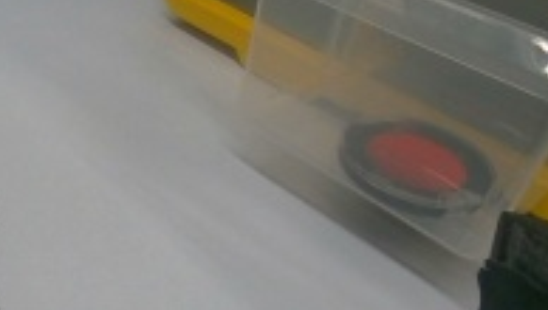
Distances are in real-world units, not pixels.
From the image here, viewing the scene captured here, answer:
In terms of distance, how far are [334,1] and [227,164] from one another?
0.326 ft

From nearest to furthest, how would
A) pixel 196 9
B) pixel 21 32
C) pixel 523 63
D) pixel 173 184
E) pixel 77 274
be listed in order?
pixel 523 63 → pixel 77 274 → pixel 173 184 → pixel 21 32 → pixel 196 9

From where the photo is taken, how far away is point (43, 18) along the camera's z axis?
37.1 cm

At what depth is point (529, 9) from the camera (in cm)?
25.4

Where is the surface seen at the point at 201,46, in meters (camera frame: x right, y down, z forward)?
(-0.046, -0.066, 0.382)

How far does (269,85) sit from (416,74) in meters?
0.06

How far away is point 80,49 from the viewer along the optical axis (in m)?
0.34

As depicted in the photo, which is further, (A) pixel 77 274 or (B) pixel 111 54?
(B) pixel 111 54

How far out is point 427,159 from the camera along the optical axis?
224 millimetres

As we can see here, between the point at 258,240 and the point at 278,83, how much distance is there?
0.206 ft

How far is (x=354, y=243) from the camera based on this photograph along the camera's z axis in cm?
25.5

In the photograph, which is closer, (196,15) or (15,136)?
(15,136)

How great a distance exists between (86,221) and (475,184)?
140mm

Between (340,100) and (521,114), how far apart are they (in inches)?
2.40

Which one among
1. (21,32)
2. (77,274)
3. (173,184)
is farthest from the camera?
(21,32)

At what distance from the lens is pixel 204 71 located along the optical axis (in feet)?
1.16

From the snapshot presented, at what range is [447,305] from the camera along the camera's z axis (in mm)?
237

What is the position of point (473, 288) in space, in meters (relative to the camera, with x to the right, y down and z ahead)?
(0.076, 0.053, 0.249)

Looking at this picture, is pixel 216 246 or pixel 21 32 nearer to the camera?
pixel 216 246

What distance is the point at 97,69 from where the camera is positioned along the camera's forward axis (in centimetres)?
33.1

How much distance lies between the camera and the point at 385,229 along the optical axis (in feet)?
0.88

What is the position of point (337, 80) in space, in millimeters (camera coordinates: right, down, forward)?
(22, -27, 232)

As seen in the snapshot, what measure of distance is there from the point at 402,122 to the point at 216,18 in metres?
0.18
